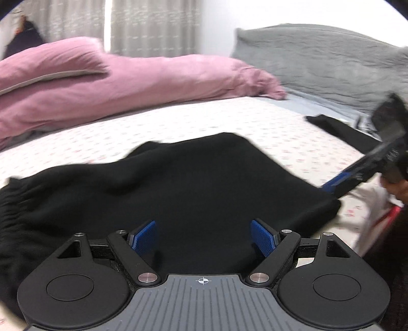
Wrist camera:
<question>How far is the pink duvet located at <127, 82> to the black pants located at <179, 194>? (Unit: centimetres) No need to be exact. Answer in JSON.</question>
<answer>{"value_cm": 52}</answer>
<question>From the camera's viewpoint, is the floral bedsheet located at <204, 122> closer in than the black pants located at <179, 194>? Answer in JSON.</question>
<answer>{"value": false}</answer>
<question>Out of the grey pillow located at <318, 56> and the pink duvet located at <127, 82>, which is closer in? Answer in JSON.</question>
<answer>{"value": "pink duvet"}</answer>
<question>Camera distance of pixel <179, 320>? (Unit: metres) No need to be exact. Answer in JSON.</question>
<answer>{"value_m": 0.04}</answer>
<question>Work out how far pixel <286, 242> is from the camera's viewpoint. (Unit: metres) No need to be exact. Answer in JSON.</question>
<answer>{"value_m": 0.09}</answer>
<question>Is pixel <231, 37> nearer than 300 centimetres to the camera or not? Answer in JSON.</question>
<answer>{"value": true}</answer>
